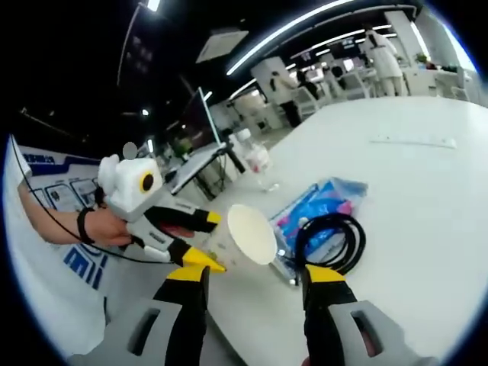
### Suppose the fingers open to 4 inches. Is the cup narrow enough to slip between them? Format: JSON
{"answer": true}

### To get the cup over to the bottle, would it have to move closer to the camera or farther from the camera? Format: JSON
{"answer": "farther"}

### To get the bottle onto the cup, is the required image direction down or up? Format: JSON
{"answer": "down"}

